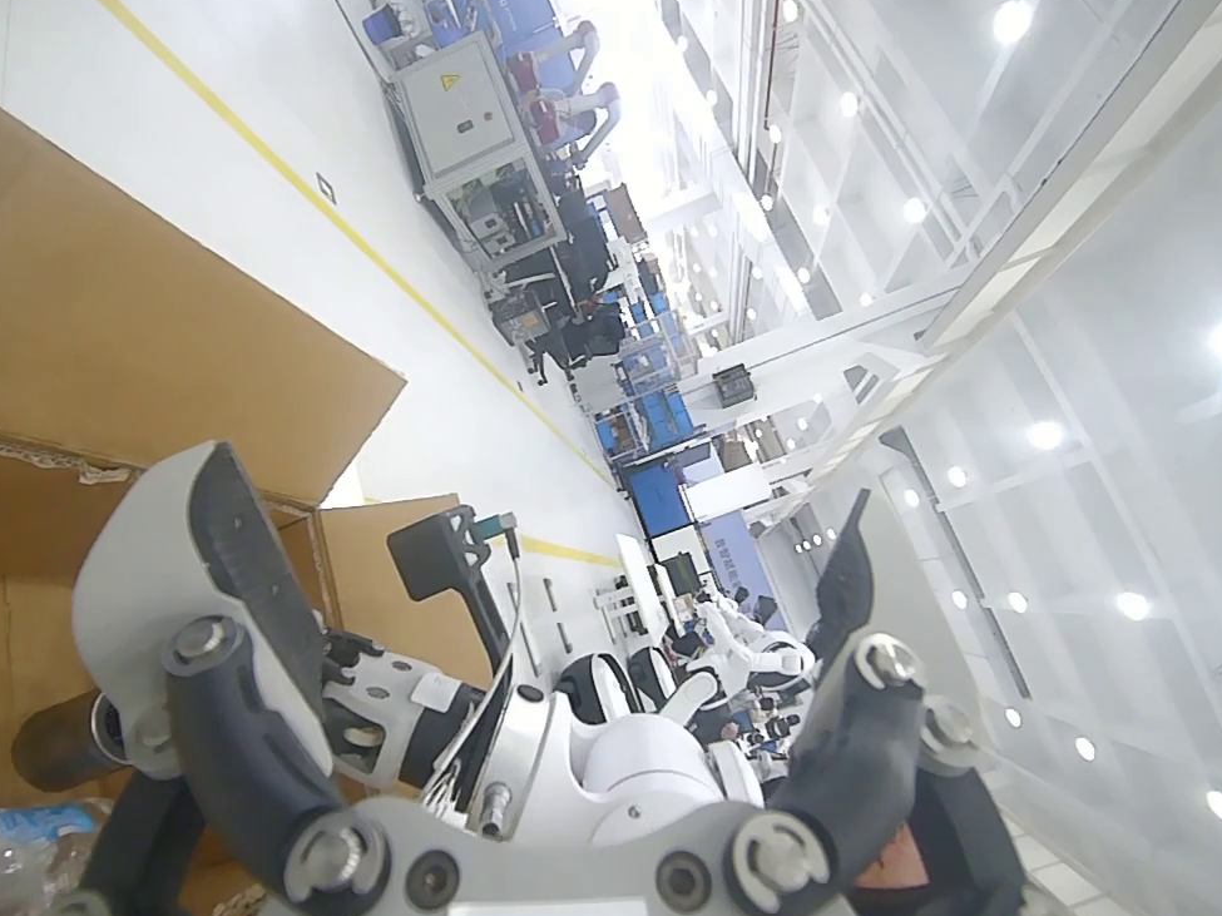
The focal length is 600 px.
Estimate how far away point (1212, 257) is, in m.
3.925
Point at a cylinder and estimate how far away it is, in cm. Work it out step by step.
Pixel: (64, 746)
Edge pixels: (51, 705), (83, 783)
Apparent size = sqrt((83 - 51)^2 + (783 - 705)^2) = 84 px
True size: about 4.8 cm
Depth = focal length * true size / apparent size = 600 * 4.8 / 84 = 34.3 cm
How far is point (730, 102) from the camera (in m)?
7.528
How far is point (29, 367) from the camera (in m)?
0.236
